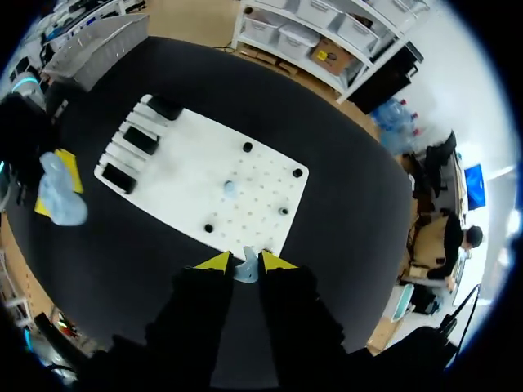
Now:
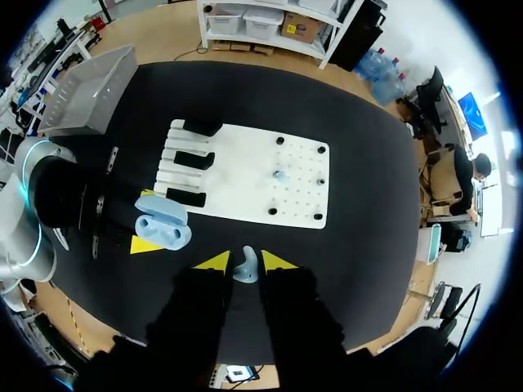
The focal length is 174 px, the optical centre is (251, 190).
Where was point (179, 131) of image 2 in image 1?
[144, 106]
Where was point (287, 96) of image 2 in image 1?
[278, 103]
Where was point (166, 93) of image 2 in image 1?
[156, 67]
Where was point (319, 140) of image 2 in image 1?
[299, 162]
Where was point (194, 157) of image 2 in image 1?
[144, 137]
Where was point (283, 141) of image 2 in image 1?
[251, 149]
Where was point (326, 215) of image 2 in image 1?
[279, 253]
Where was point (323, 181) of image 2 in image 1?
[286, 211]
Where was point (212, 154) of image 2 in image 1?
[157, 138]
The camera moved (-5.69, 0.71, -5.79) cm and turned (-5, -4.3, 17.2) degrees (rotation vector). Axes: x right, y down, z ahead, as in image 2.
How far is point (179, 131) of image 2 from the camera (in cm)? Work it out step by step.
Same point in image 1: (144, 106)
Lens distortion: too large to triangulate
Estimated depth ≈ 27.3 cm
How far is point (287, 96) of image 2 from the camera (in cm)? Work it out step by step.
Same point in image 1: (278, 103)
Lens distortion: too large to triangulate
Estimated depth ≈ 31.2 cm
